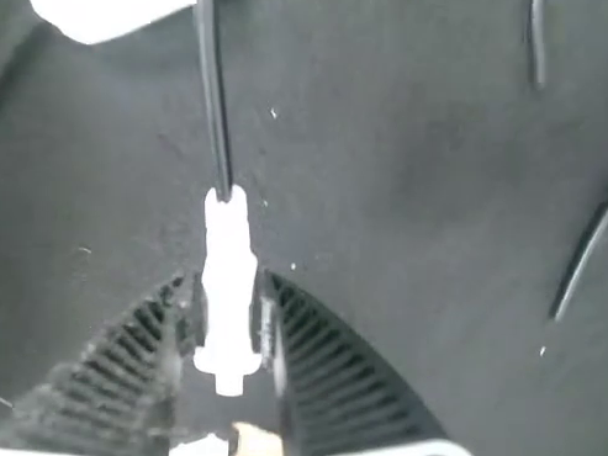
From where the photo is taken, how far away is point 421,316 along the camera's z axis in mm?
226

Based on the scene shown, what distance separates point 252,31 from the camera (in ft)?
0.560

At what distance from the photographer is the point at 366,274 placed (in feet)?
0.708

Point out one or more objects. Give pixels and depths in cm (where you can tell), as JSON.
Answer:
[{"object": "white two-prong plug", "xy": [226, 250]}, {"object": "black tabletop", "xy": [405, 171], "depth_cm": 19.5}]

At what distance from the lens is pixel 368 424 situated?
0.087 meters

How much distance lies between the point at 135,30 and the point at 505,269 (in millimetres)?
155

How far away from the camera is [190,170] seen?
7.60 inches

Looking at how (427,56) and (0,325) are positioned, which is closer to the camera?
(427,56)

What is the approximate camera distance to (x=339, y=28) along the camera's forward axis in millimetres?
171

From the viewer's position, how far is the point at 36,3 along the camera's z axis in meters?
0.148

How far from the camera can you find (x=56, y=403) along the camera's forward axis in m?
0.087

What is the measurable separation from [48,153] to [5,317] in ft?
0.258

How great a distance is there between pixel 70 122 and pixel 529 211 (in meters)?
0.162

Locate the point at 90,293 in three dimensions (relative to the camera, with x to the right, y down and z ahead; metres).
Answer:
(-0.085, 0.026, 0.218)

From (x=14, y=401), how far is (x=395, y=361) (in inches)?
6.64

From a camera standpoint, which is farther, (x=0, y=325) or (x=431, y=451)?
(x=0, y=325)

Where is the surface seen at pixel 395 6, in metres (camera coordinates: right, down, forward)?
(0.027, -0.066, 0.168)

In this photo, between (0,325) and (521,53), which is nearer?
(521,53)
